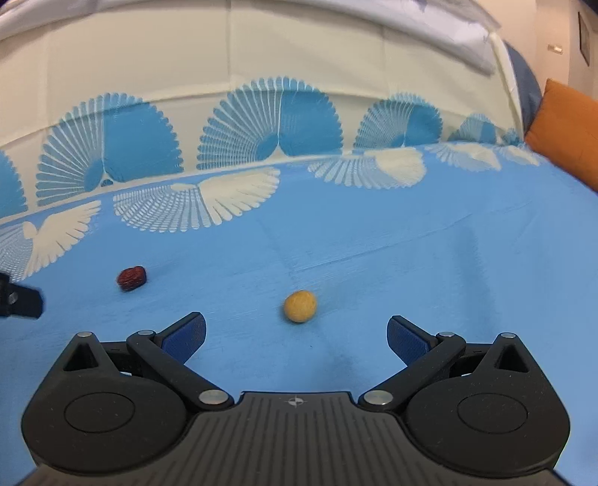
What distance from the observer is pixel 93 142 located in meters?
0.331

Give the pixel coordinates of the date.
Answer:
(132, 278)

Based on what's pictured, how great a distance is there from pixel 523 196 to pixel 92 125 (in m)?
0.800

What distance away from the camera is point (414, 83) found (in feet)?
1.656

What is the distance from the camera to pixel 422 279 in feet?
0.843

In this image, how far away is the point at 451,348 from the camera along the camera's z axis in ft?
0.257

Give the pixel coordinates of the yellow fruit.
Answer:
[300, 306]

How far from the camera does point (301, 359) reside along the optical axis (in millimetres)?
194

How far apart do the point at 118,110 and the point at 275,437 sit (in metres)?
0.470

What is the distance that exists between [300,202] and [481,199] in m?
0.312

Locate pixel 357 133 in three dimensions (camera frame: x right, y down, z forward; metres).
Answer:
(0.120, -0.235, 0.514)

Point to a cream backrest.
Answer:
(299,48)

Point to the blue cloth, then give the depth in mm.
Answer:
(411, 254), 288 mm

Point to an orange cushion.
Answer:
[567, 131]

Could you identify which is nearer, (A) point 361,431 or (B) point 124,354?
(A) point 361,431

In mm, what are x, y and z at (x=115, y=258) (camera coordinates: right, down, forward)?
(-212, 8, 278)

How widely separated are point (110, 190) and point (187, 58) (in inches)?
9.73

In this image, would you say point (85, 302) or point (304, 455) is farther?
point (85, 302)

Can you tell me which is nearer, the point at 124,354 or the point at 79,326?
the point at 124,354

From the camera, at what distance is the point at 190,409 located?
0.185ft

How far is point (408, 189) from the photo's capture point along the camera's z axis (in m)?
0.406

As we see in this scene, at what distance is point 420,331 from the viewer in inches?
4.12
